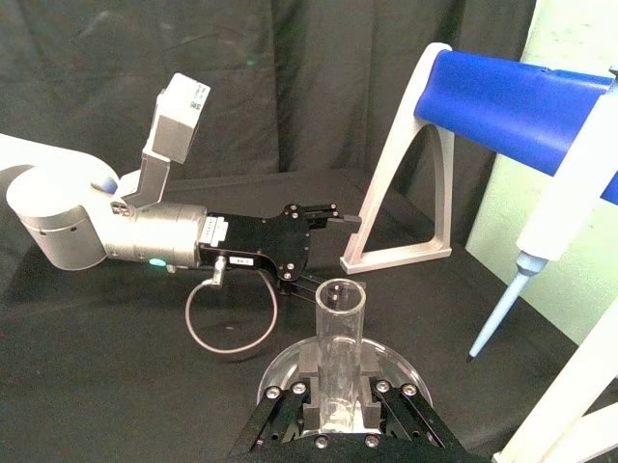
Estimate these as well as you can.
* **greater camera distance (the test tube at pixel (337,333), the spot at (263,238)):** The spot at (263,238)
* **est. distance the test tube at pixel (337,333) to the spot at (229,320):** 30.5 cm
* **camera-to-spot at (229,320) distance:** 41.2 cm
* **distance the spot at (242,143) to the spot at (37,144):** 42.5 cm
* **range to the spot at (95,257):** 34.2 cm
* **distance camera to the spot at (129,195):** 28.9 cm
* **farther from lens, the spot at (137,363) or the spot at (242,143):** The spot at (242,143)
